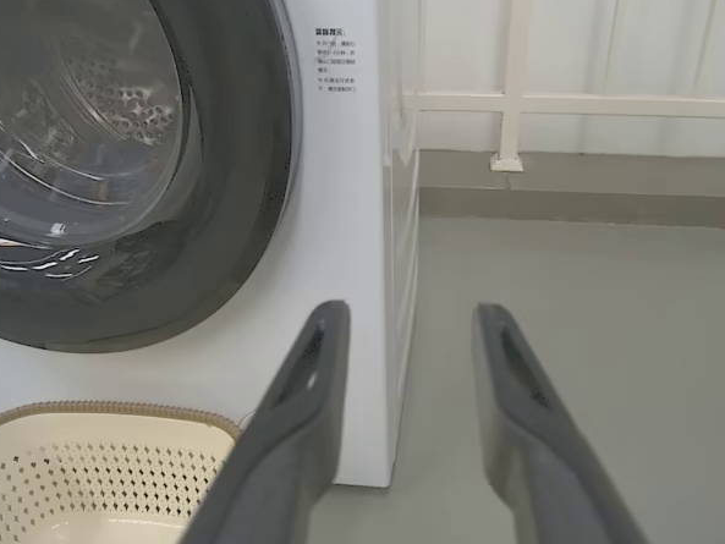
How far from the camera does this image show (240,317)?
0.539 metres

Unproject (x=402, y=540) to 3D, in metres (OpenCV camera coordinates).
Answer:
(0.039, 0.253, 0.588)

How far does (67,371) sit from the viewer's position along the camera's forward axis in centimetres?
60.2

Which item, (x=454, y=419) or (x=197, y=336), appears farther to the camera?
(x=454, y=419)

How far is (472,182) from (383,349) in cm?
68.7

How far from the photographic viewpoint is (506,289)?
0.967 metres

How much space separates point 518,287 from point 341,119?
0.614 metres

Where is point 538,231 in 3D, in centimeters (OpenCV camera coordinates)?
(33.8, -7.7, 113.2)

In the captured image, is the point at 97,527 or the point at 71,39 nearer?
the point at 71,39

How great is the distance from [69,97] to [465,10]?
0.785m

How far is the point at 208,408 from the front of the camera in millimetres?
600

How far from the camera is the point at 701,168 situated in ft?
4.025

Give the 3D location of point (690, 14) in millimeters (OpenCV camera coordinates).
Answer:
(621, -487, 1064)

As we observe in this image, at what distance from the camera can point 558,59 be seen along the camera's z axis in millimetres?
1134

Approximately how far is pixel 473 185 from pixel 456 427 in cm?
56.3

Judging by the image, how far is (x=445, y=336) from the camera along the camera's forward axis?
0.861 m

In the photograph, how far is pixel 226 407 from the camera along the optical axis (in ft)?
1.948

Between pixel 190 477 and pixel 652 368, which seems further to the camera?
pixel 652 368

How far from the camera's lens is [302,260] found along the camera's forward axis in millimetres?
498

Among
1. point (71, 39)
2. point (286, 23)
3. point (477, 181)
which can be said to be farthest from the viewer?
point (477, 181)

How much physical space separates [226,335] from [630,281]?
27.57 inches

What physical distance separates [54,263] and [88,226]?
41 mm

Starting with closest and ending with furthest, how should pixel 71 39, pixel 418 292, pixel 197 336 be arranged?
pixel 71 39 < pixel 197 336 < pixel 418 292
